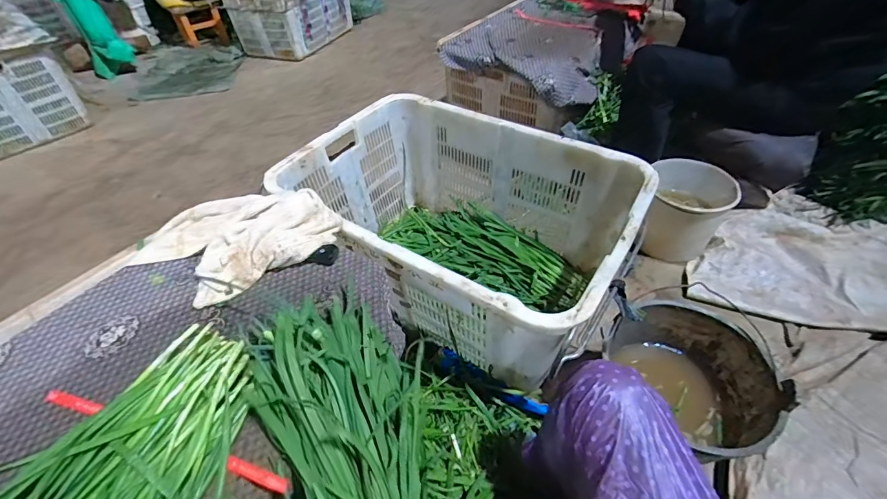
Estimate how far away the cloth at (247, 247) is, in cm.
64.7
